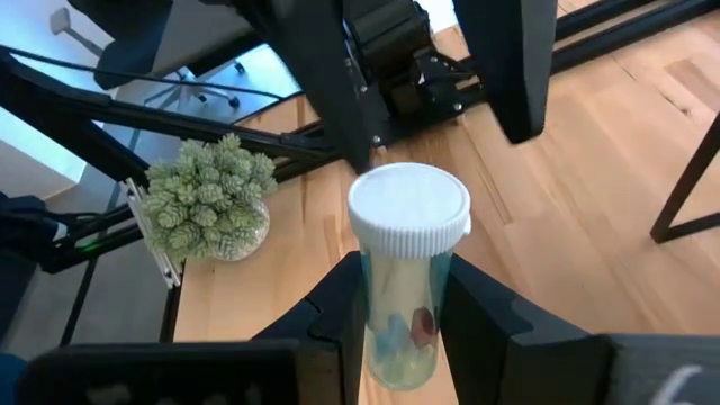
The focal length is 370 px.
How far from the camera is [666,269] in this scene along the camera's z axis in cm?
29.4

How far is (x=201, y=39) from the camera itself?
0.74 meters

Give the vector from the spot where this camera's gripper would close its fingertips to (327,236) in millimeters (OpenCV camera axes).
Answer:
(-58, 22, 328)

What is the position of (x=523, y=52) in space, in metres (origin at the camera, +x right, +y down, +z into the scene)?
(0.034, -0.033, 0.079)

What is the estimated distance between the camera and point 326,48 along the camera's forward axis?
0.281 feet

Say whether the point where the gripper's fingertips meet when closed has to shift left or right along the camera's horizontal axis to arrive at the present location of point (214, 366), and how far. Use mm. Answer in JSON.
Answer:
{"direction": "left", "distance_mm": 25}

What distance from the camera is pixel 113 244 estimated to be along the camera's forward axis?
57.7 centimetres

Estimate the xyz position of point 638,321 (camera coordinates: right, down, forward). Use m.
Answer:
(0.213, 0.093, 0.282)

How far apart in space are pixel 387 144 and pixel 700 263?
32.4 cm

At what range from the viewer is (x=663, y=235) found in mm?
304

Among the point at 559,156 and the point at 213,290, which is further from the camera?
the point at 213,290

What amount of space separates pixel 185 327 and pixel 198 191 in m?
0.19

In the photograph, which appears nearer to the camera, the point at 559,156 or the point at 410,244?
the point at 410,244

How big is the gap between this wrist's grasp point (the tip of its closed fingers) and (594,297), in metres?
0.27

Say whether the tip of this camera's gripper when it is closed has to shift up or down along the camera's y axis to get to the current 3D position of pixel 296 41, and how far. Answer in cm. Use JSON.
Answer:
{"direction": "up", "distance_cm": 5.5}

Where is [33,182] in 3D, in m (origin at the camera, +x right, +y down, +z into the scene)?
(-2.244, -0.136, 2.413)

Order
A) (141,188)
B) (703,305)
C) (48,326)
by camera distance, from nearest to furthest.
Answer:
1. (703,305)
2. (141,188)
3. (48,326)

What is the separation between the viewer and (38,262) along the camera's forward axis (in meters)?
0.57

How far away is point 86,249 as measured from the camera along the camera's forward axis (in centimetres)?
58.6

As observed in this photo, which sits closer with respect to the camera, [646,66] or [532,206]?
[532,206]

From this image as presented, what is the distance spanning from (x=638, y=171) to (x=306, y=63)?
37.7 centimetres

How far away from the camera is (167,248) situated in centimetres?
38.8

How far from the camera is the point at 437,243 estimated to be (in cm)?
7.6

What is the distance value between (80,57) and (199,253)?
2524 millimetres

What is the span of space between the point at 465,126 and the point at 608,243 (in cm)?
20.8

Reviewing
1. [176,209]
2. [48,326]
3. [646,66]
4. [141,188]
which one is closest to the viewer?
[176,209]

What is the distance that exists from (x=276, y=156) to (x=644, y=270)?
40.0 centimetres
